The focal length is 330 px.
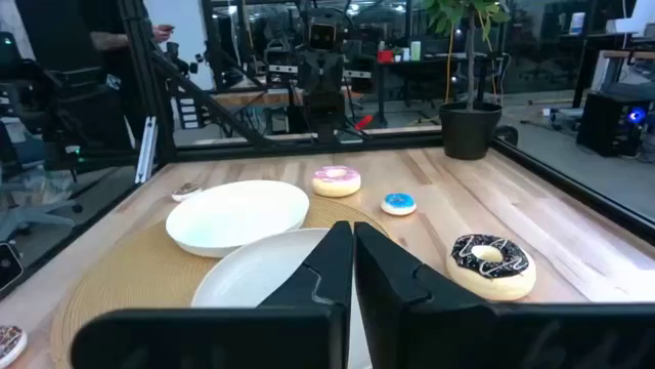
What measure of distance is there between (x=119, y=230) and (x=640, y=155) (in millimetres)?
3785

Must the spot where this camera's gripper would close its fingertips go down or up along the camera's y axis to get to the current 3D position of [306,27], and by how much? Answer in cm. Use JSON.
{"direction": "up", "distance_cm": 27.7}

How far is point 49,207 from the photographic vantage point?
1.988 m

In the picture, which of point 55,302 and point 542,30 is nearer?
point 55,302

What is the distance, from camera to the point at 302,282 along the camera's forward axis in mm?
66

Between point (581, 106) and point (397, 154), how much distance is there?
4.404m

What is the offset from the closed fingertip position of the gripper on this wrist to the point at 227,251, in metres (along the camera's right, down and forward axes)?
(-0.125, 0.059, 0.276)

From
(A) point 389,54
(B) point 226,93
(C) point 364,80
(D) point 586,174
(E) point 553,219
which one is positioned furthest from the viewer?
(A) point 389,54

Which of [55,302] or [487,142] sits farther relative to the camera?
[487,142]

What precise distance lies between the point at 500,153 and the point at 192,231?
611mm

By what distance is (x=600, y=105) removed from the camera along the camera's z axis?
2.888m

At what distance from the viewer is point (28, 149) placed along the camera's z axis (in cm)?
71.6

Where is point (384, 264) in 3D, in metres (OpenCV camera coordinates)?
(0.013, 0.018, 0.074)

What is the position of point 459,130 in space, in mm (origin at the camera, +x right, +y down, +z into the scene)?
(258, -105, 645)

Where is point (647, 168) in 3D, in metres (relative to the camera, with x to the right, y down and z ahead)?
(2.537, -0.128, 2.603)

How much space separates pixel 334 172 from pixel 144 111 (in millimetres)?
468

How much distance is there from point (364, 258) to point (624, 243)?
0.456 metres

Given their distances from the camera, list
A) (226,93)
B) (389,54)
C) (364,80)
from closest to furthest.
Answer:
(364,80) < (226,93) < (389,54)

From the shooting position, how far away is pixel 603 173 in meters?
2.570

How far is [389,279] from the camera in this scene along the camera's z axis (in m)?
0.068

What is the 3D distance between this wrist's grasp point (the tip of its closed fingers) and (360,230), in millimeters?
14

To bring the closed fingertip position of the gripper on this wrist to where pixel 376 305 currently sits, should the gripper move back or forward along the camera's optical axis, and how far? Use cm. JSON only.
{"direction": "back", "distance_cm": 3.2}

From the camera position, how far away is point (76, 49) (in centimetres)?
92.8

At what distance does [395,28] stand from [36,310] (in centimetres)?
434.6

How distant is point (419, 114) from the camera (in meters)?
3.905

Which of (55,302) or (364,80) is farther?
(364,80)

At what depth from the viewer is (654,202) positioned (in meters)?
2.126
